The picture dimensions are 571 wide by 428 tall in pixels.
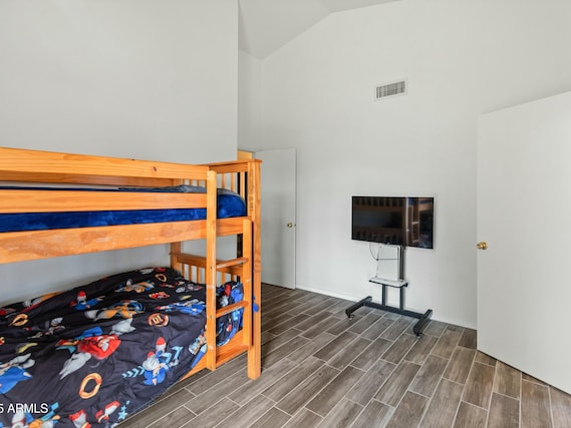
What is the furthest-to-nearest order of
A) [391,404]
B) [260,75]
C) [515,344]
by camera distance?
[260,75]
[515,344]
[391,404]

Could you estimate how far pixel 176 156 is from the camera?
3.18 m

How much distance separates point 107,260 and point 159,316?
1195 mm

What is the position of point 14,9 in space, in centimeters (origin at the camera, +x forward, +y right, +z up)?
(219, -195, 148)

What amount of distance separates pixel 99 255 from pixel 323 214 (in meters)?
2.61

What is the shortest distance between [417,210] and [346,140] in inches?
53.0

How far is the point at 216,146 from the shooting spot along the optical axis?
3558mm

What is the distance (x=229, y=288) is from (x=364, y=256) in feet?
6.71

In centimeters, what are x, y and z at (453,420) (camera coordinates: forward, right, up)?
(171, 101, -124)

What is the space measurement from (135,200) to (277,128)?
10.9 ft

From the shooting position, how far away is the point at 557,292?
6.53ft

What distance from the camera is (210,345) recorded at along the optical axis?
1.86 meters

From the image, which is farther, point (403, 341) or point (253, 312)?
point (403, 341)

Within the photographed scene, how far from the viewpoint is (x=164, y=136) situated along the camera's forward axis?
3.08m

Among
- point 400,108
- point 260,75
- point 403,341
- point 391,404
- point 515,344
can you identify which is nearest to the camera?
point 391,404

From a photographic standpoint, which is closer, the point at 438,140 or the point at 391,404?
the point at 391,404

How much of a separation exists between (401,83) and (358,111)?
582mm

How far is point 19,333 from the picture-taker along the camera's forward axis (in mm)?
1754

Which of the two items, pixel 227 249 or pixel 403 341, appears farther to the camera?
pixel 227 249

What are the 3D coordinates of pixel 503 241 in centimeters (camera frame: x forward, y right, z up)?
(231, 178, -22)

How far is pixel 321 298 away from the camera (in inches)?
154

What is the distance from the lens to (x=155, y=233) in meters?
1.61

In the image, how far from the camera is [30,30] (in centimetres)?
226
